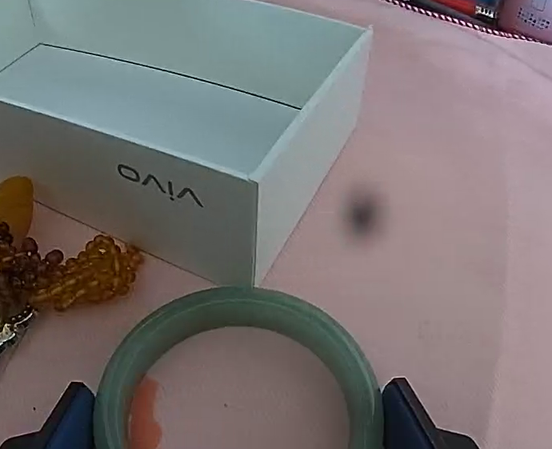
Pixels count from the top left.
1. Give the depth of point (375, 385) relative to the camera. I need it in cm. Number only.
11.8
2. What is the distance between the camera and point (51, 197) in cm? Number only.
15.6
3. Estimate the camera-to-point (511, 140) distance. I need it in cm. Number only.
20.1
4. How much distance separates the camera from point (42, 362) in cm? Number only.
12.4
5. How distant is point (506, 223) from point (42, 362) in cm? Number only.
16.1
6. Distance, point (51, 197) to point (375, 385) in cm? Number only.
12.0
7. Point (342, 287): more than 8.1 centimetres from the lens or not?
Yes
